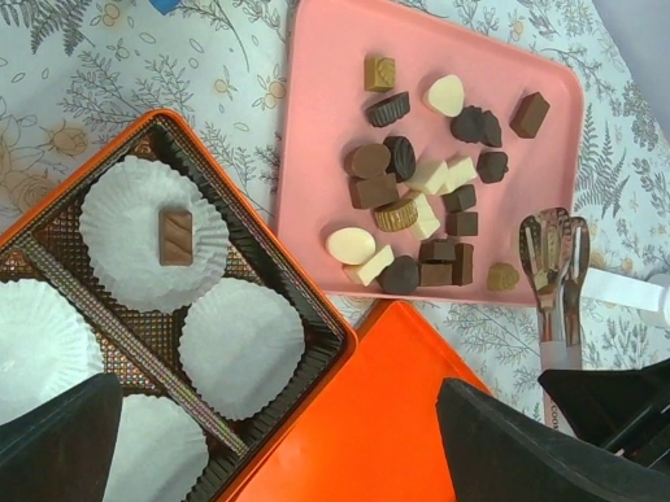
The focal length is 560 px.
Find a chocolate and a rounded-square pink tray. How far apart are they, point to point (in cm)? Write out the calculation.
Chocolate: at (388, 109), depth ≈ 41.5 cm
Rounded-square pink tray: at (346, 29), depth ≈ 41.1 cm
Offset in the image plane ≈ 6.7 cm
Depth offset = 41.5 − 41.1 = 0.4 cm
Distance = √(offset in the image plane² + depth offset²) = √(6.7² + 0.4²) = 6.7 cm
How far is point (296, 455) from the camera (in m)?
0.436
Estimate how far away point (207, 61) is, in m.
0.369
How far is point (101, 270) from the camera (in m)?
0.334
